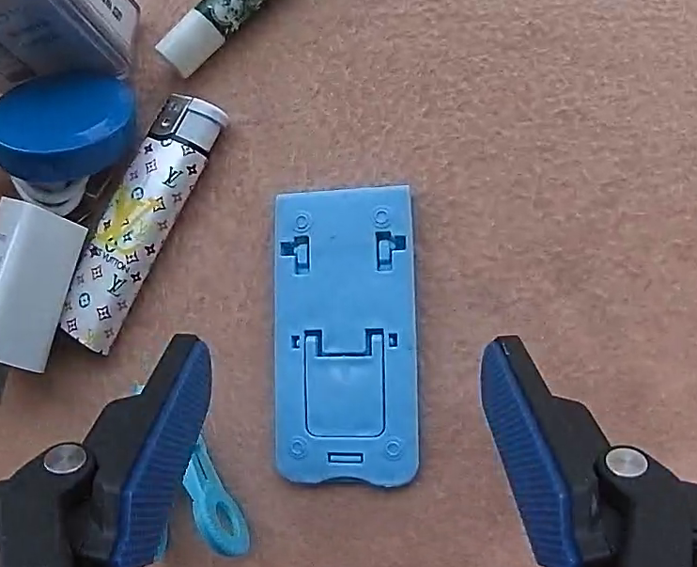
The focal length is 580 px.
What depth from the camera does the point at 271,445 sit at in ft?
0.498

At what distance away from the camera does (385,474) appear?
5.56 inches

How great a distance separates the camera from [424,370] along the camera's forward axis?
0.148 metres

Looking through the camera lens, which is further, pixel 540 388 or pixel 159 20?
pixel 159 20

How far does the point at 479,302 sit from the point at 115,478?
101mm

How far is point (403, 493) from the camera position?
0.143m

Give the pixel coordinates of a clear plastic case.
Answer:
(22, 6)

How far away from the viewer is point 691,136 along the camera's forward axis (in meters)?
0.143

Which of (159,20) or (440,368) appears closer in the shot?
(440,368)

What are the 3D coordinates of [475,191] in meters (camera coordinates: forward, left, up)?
(0.153, -0.035, 0.024)

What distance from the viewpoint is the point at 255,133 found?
0.169 m

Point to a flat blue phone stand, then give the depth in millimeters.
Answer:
(345, 335), 148 millimeters

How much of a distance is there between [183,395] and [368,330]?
0.190 feet

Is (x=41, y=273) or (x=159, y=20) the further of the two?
(x=159, y=20)

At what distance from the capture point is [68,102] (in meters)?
0.162

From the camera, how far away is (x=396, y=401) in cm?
14.3

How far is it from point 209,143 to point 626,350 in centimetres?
13.0

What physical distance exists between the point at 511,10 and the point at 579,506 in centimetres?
14.6

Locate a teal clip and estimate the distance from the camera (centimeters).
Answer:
(214,513), 13.7 centimeters

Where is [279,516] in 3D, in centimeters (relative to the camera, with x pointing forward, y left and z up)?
(14.8, 1.8, -6.4)

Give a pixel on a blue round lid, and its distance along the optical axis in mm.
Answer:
(61, 128), 153 mm

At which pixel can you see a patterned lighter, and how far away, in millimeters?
(144, 241), 159 millimeters

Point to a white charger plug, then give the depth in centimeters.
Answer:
[17,288], 14.5 centimeters
